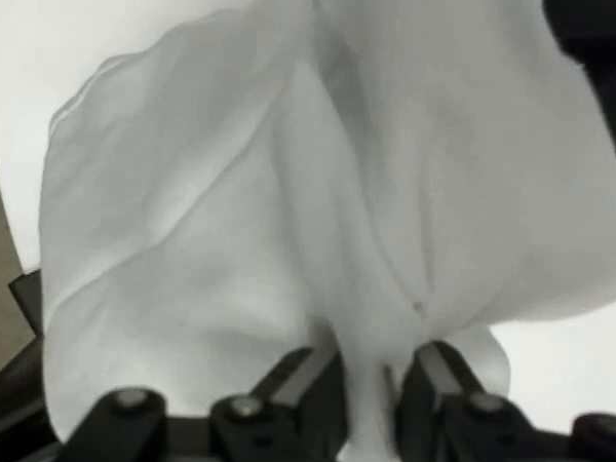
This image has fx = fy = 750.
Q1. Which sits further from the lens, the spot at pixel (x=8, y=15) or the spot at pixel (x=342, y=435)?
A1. the spot at pixel (x=8, y=15)

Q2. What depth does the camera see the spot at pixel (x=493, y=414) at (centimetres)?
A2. 12.9 centimetres

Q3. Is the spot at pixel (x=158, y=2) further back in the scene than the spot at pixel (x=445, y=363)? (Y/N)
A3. Y

